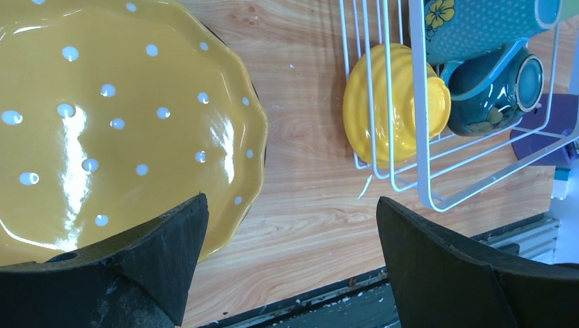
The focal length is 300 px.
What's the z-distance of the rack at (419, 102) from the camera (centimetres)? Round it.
20 centimetres

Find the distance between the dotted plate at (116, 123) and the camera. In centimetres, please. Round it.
19 centimetres

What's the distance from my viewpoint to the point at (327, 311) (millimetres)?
345 millimetres

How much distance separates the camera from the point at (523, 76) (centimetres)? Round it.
31 centimetres

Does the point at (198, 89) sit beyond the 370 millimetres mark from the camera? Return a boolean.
False

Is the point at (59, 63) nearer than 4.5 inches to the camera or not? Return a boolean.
False

